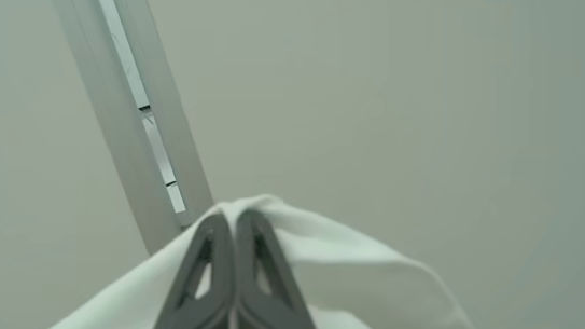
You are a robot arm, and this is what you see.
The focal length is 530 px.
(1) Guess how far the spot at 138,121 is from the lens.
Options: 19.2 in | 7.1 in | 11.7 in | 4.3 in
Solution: 19.2 in
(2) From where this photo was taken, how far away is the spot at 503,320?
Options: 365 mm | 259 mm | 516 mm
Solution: 516 mm
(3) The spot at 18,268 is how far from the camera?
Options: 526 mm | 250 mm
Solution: 526 mm
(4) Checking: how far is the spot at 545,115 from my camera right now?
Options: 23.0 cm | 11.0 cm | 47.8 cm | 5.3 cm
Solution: 47.8 cm
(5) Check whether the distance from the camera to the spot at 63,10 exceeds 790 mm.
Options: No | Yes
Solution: No
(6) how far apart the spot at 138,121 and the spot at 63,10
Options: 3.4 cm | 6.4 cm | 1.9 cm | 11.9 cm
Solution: 11.9 cm
